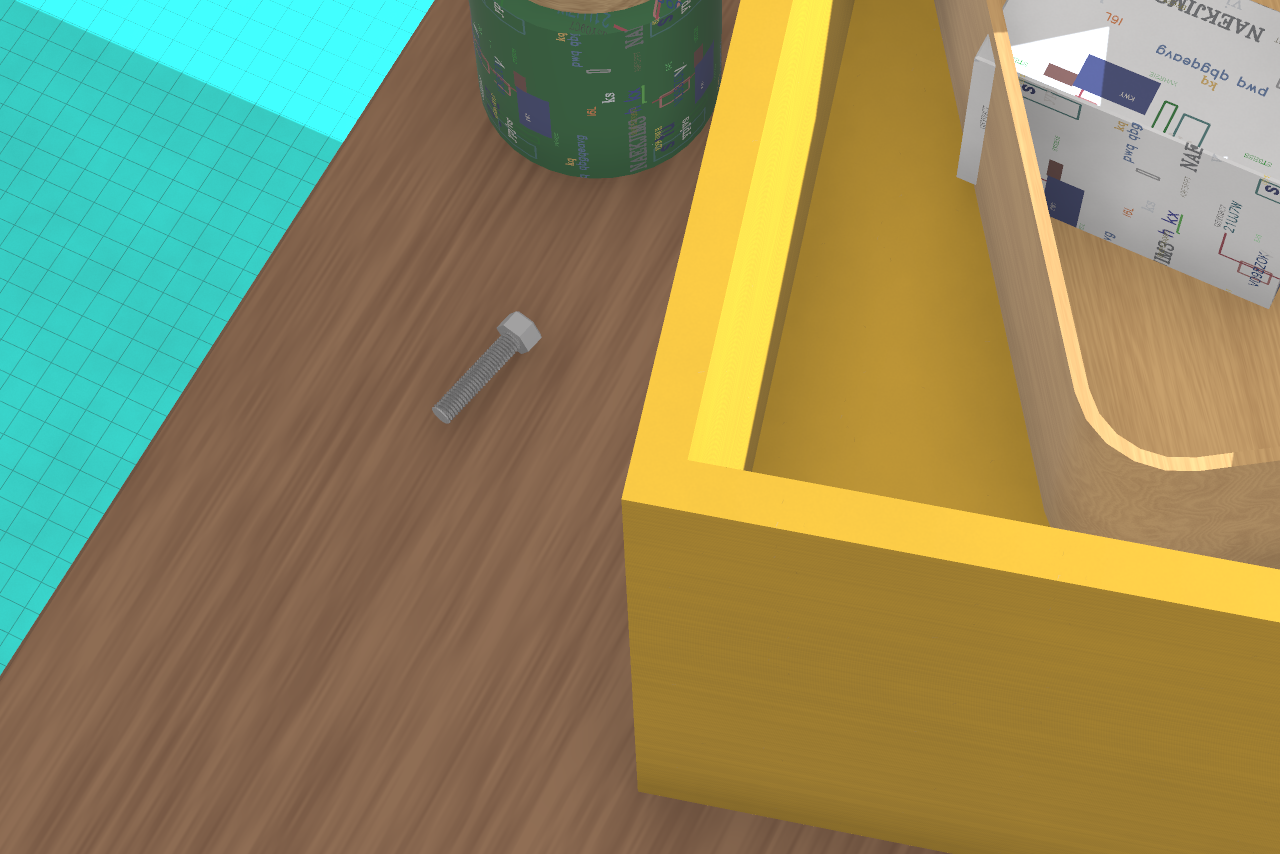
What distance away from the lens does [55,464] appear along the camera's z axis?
5.679ft

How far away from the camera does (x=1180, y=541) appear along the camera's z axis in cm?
92.3

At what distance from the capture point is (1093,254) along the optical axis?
100.6 centimetres

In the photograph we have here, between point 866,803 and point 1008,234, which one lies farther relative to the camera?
point 1008,234

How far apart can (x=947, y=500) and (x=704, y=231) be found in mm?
233

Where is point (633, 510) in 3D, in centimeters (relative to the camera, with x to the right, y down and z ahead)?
(-0.2, 2.1, 73.7)

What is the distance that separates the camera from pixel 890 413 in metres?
0.984

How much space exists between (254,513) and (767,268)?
0.206 metres

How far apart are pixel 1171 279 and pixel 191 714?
360 mm

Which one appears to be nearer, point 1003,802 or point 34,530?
point 1003,802

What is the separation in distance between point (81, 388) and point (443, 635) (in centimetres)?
84.8

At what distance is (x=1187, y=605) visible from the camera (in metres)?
0.717

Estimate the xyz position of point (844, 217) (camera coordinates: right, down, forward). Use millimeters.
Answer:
(71, -73, 1017)

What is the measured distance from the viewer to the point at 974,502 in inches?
38.13

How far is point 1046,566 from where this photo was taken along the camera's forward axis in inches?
28.43

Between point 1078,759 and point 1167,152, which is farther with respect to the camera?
point 1167,152

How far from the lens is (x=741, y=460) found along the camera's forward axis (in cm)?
91.9
